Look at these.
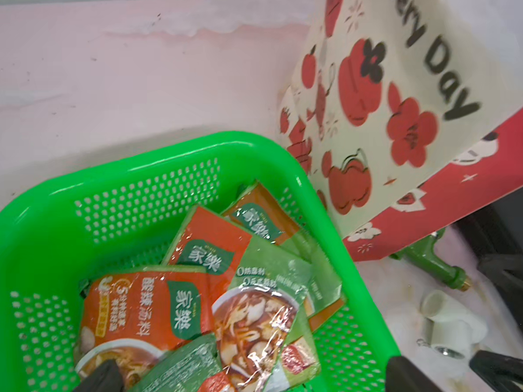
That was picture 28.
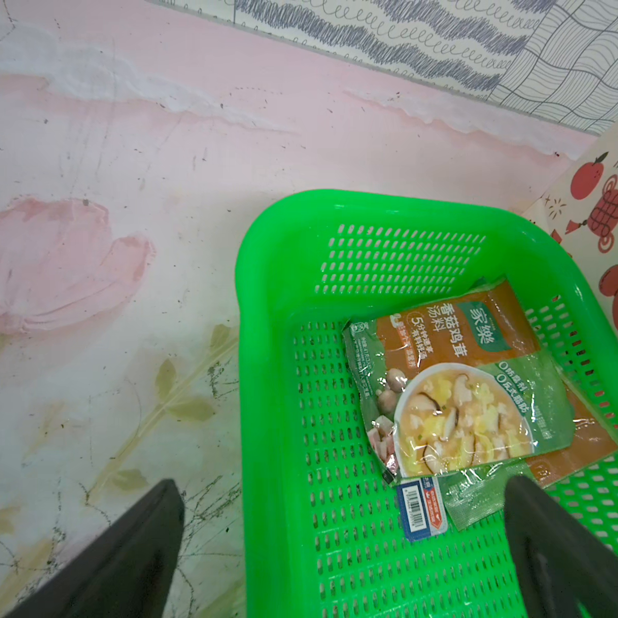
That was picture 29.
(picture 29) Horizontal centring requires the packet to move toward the left.
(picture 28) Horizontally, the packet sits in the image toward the left.
